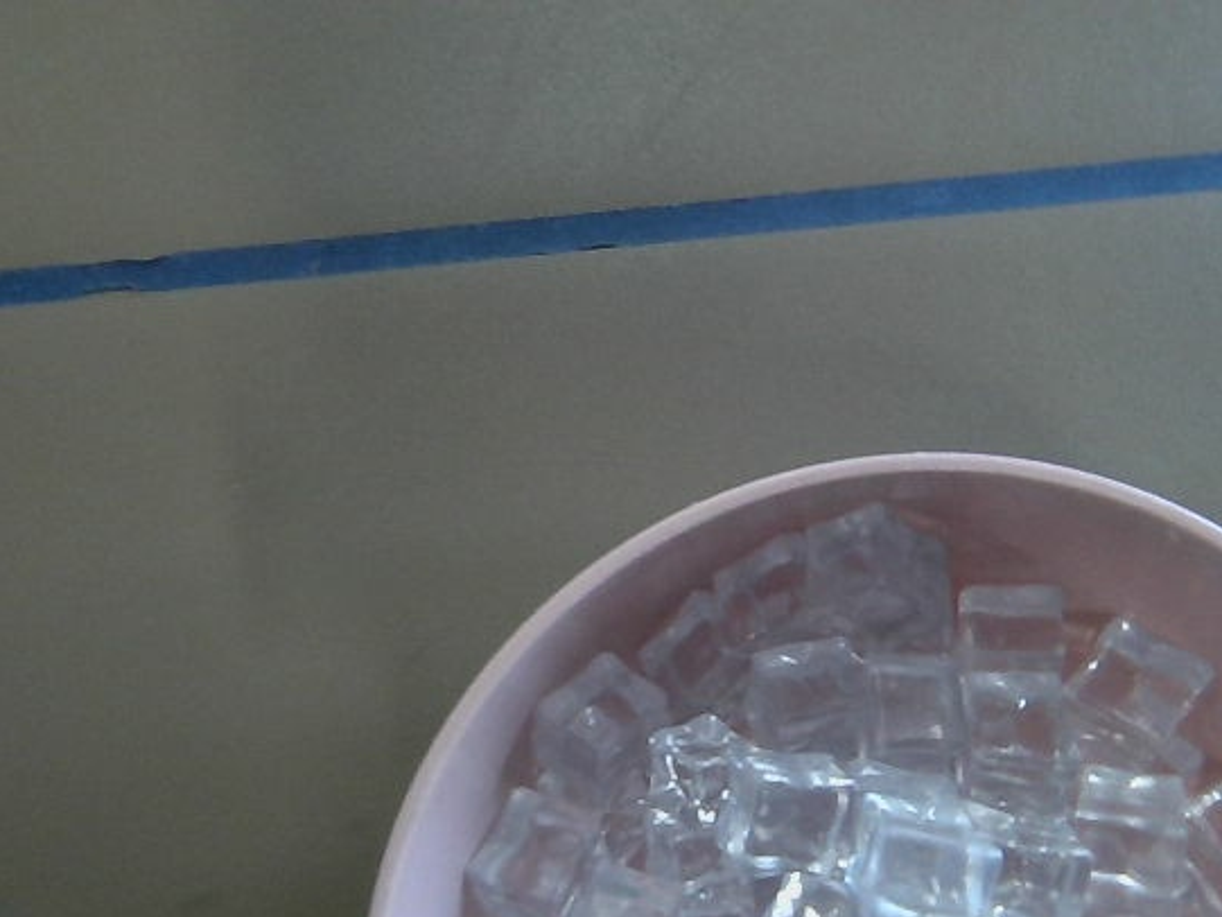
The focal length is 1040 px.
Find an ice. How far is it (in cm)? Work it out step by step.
Location: (527, 863)
Edges: (487, 838), (574, 881)
Span in the image = sqrt((574 - 487)^2 + (881 - 838)^2) = 97 px
Real span: about 2.2 cm
Distance = focal length * real span / span in the image = 1040 * 2.2 / 97 = 23.6 cm
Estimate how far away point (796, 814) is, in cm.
22.2
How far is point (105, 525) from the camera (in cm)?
28.7
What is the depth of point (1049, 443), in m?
0.283
